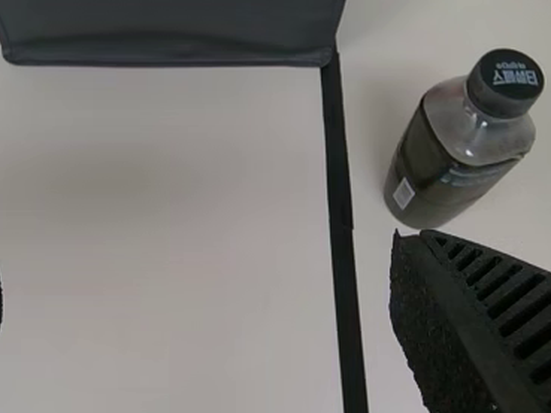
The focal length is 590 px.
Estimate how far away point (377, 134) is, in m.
0.512
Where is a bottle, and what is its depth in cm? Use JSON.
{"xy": [469, 133], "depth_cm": 36.3}
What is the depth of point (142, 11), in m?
0.468
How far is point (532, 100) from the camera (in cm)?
33.4
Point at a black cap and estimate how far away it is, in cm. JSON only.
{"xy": [506, 81], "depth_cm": 33.6}
